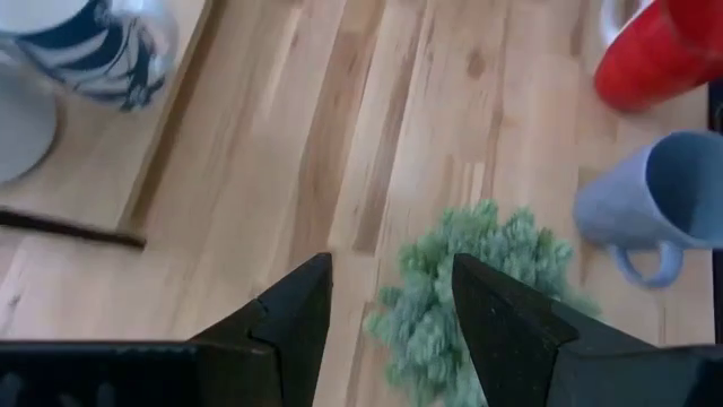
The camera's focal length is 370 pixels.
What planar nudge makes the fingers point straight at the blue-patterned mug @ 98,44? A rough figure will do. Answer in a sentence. In the wrist camera view, aligning the jaws with the blue-patterned mug @ 98,44 takes a move of 0.18 m to the left and 0.07 m up.
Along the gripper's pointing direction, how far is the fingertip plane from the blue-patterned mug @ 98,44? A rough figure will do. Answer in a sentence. Only counting the approach direction, the blue-patterned mug @ 98,44 is forward of the fingertip plane by 0.16 m.
